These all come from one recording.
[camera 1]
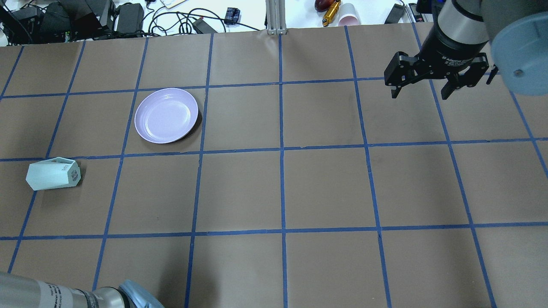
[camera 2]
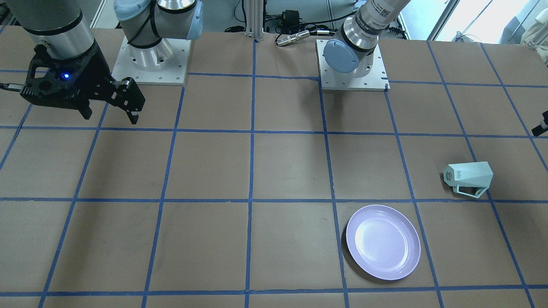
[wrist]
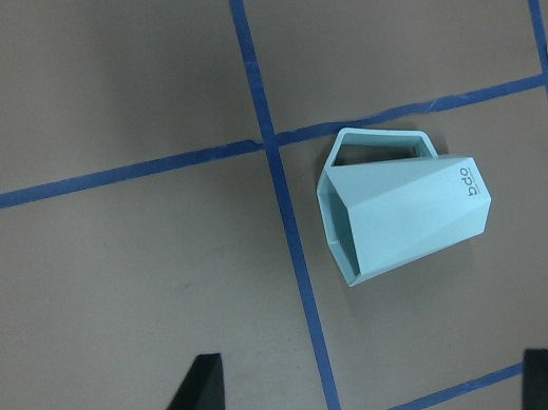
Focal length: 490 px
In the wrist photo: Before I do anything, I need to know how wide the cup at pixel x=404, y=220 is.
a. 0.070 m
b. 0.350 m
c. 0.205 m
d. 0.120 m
d
